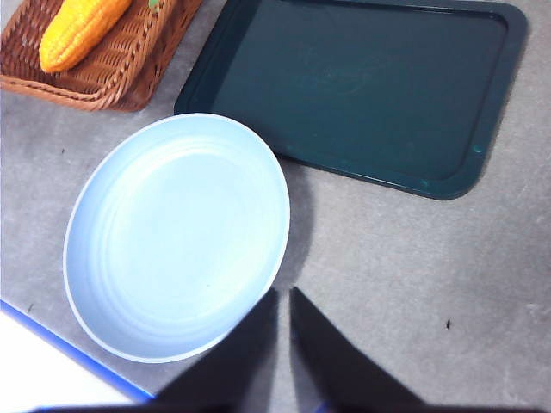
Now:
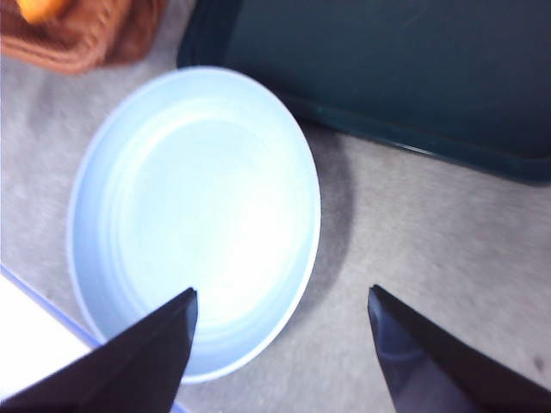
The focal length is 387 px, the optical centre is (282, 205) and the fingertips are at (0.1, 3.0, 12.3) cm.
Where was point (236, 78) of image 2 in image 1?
[226, 122]
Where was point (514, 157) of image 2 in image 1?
[426, 179]
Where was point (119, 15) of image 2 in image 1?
[134, 68]
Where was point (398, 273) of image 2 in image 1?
[347, 265]
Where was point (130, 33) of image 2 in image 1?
[138, 86]
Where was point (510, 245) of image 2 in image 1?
[424, 241]
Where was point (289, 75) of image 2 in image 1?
[267, 123]
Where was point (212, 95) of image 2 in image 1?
[204, 135]
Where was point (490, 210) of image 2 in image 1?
[411, 217]
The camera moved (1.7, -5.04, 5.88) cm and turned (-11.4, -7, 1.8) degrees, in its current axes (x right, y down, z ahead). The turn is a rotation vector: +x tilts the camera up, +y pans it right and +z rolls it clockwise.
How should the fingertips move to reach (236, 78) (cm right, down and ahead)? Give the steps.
In image 1: (226, 122)
Lens distortion: small
Corrected for the turn = (226, 122) rotated by (11.4, 7, -1.8) degrees = (268, 39)
Parallax in y = 39 − 78 = -39 px
Pixels from centre = 39 − 205 = -166 px
Depth = (focal length × move down − pixels from centre × move ahead) ÷ parallax = (387 × (-5.04) − (-166) × 5.88) ÷ (-39) = (-1950.48 − (-976.08)) ÷ (-39) = -974.4 ÷ (-39) = 25.0 cm
Right of the camera = (x − centre x) × depth ÷ focal length = (236 − 282) × 25.0 ÷ 387 = -3.0 cm
Down from the camera = (y − centre y) × depth ÷ focal length = (78 − 205) × 25.0 ÷ 387 = -8.2 cm
From the fingertips = (right, down, depth) − fingertips = (-3.0, -8.2, 25.0) − (0.1, 3.0, 12.3) = (-3.1, -11.2, 12.7) cm
Between the fingers? no
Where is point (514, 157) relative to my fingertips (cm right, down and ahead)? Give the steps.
In image 1: (426, 179)
Lens distortion: small
Corrected for the turn = (426, 179) rotated by (11.4, 7, -1.8) degrees = (487, 90)
Parallax in y = 90 − 157 = -67 px
Pixels from centre = 90 − 205 = -115 px
Depth = (focal length × move down − pixels from centre × move ahead) ÷ parallax = (387 × (-5.04) − (-115) × 5.88) ÷ (-67) = (-1950.48 − (-676.2)) ÷ (-67) = -1274.28 ÷ (-67) = 19.0 cm
Right of the camera = (x − centre x) × depth ÷ focal length = (514 − 282) × 19.0 ÷ 387 = 11.4 cm
Down from the camera = (y − centre y) × depth ÷ focal length = (157 − 205) × 19.0 ÷ 387 = -2.4 cm
From the fingertips = (right, down, depth) − fingertips = (11.4, -2.4, 19.0) − (0.1, 3.0, 12.3) = (11.3, -5.4, 6.7) cm
Between the fingers? no
